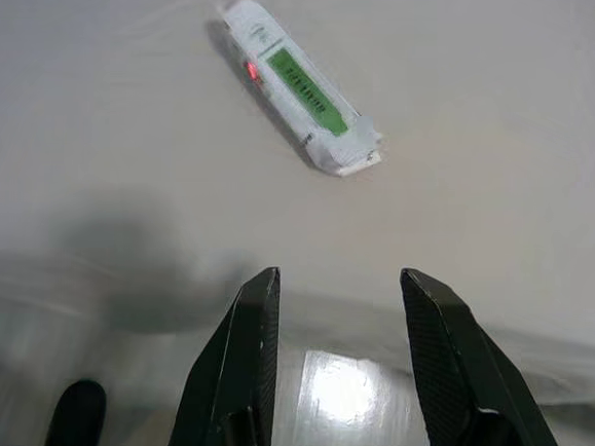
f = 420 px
how far apart the small white packet near (300, 85) and the spot at pixel (199, 148)
Give it in inches.
Answer:
approx. 3.4 inches
Looking at this photo, is the spot at pixel (247, 346) farther from the camera than the spot at pixel (412, 103)?
Answer:
no
Estimate depth: the small white packet near (300, 85). Give it in inches.
Answer:
approx. 11.6 inches
